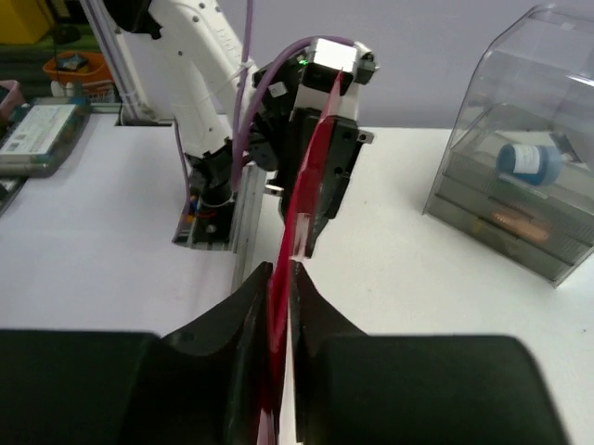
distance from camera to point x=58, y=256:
66.4 centimetres.
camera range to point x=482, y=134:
57.6 centimetres.
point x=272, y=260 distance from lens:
64.8 centimetres.
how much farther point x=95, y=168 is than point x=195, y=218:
11.5 centimetres.
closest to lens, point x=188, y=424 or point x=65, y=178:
Point x=188, y=424.
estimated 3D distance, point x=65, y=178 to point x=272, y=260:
51.8 centimetres.
